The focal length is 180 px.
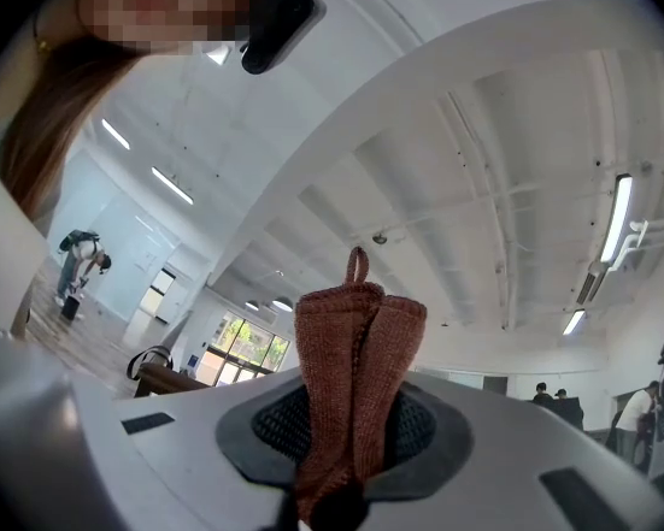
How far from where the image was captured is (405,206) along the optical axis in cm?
280.4

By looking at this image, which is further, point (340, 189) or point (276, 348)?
point (276, 348)

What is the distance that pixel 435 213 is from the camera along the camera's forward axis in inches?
101.23

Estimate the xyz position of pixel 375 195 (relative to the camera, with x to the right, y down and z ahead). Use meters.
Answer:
(0.712, -1.177, 2.898)

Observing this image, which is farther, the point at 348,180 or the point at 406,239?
the point at 406,239

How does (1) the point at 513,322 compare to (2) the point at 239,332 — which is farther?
(2) the point at 239,332

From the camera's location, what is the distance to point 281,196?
146.3 centimetres

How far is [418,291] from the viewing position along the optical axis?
4.751m

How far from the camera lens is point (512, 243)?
7.296 feet

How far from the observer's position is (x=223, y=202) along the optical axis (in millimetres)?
4624

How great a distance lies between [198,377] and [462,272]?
35.930ft

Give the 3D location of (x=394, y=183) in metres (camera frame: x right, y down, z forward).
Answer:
(0.935, -1.260, 2.557)

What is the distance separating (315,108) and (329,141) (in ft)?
5.928

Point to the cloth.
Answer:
[352, 361]

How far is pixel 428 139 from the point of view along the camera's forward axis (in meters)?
1.826

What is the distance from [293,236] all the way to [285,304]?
1.825 metres

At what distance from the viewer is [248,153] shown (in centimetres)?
308.3

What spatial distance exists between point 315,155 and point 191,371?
10.014 m
